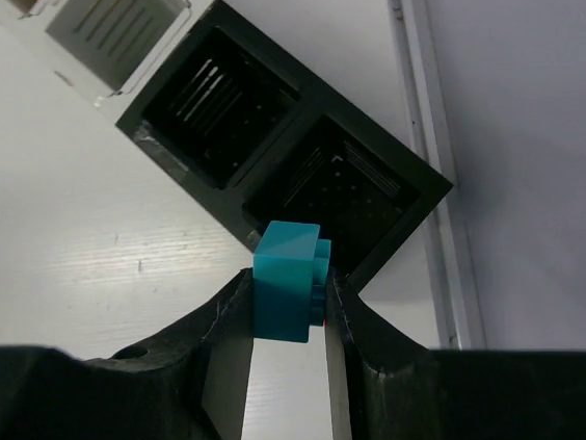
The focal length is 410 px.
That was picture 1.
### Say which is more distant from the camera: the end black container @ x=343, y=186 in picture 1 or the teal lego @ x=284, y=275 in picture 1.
The end black container.

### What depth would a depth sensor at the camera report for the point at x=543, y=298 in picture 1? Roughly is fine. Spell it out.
Ten inches.

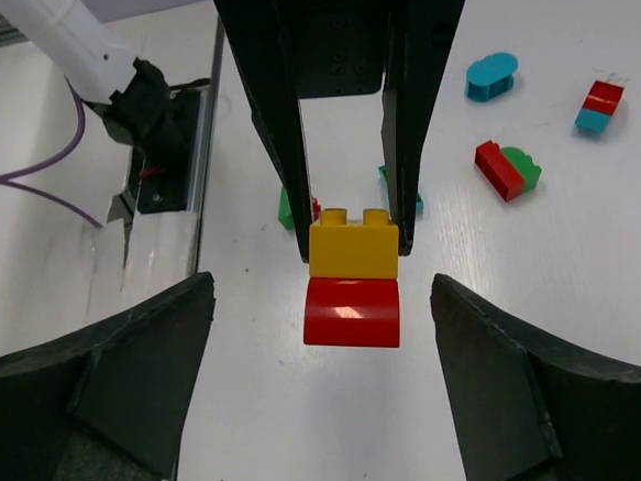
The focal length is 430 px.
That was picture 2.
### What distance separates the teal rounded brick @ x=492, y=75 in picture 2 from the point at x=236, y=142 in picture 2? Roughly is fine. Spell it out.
Thirteen inches.

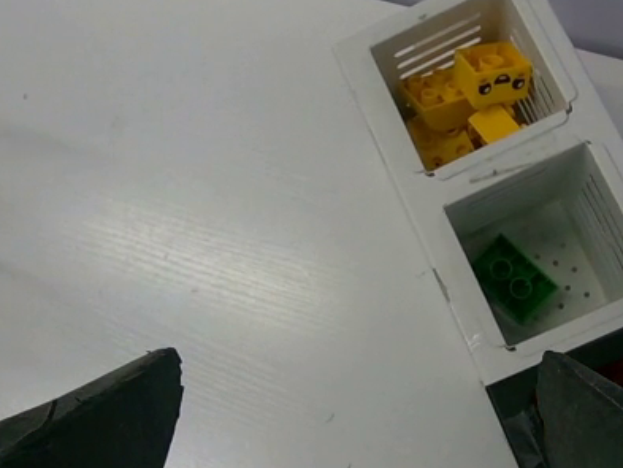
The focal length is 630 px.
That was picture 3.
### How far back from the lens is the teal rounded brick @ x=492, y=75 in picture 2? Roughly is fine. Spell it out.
Twenty inches.

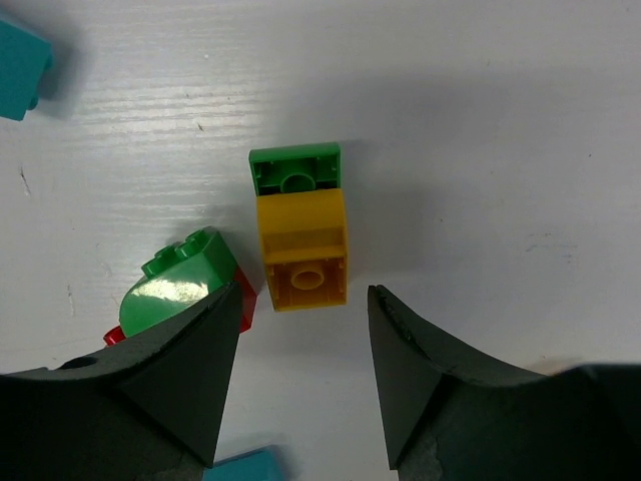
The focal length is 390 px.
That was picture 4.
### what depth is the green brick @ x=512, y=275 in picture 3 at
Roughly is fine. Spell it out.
Fifteen inches.

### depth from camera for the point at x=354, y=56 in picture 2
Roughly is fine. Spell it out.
Seven inches.

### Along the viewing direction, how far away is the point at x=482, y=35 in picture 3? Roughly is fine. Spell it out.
Fourteen inches.

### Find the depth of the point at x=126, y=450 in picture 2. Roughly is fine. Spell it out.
Four inches.

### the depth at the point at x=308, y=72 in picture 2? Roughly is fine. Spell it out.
Seven inches.

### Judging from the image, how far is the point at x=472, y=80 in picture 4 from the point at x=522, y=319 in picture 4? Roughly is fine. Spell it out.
Five inches.

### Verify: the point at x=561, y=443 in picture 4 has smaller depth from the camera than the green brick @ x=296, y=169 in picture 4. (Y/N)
Y.

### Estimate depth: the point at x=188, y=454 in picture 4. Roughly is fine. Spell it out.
Four inches.

